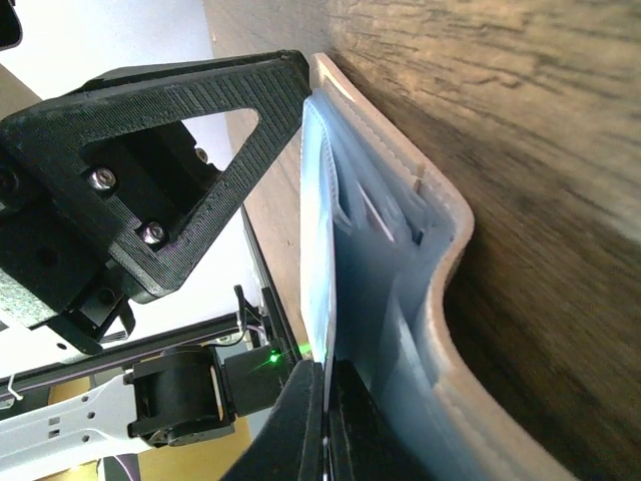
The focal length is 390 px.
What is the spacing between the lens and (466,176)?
0.064 meters

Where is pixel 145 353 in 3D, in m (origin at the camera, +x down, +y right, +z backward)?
(0.193, -0.296, -0.666)

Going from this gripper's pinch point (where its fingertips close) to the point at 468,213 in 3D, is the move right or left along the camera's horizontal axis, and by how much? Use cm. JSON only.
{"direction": "right", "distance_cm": 2.3}

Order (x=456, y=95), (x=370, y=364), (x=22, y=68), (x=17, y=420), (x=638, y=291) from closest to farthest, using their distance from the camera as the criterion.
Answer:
(x=638, y=291)
(x=456, y=95)
(x=370, y=364)
(x=17, y=420)
(x=22, y=68)

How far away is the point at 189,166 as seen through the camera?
14.6cm

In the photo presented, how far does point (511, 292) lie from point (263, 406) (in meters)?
0.377

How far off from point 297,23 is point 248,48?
0.110 meters

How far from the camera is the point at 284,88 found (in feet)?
0.349

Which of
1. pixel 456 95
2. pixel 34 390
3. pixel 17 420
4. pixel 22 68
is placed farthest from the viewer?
pixel 34 390

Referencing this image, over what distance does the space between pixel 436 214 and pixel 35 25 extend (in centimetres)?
53.3

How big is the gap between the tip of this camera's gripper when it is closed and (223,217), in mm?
59

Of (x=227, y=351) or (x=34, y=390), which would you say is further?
(x=34, y=390)

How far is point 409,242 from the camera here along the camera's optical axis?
0.260 ft

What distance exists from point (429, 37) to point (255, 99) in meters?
0.056

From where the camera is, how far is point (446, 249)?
67mm

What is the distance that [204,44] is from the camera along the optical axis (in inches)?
18.95

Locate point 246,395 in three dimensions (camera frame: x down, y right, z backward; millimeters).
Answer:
(152, -71, -383)

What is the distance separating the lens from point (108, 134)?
10.6 cm

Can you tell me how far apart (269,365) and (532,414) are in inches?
14.02

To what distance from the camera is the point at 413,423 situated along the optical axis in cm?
6.6

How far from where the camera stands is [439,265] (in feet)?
0.213

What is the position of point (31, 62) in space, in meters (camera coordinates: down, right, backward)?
(-0.202, -0.326, -0.440)

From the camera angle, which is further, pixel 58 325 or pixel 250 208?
pixel 250 208

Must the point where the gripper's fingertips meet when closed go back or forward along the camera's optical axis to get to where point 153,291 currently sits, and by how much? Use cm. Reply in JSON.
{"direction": "forward", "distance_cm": 3.4}

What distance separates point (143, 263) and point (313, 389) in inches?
2.97

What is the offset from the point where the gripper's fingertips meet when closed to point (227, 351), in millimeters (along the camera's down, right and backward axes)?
(94, -107, -357)

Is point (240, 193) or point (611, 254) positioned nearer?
point (611, 254)
